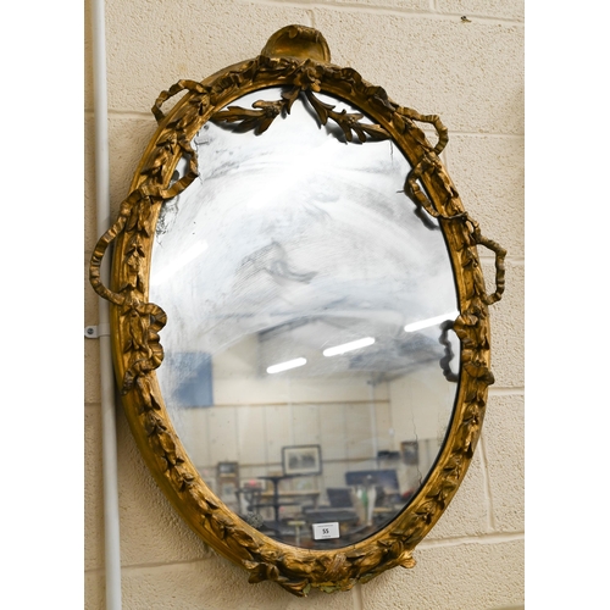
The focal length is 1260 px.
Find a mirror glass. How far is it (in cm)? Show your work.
Position in the image: (306, 326)
Endpoints: (273, 88), (336, 545)
Apparent size = √((336 - 273)² + (545 - 88)²) = 461 px
Physical size ≈ 79.0 cm
Depth = focal length · physical size / apparent size = 1260 · 79.0 / 461 = 215.9 cm
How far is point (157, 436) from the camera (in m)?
2.014
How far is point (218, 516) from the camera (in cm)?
202.7
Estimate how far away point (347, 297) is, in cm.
219.5
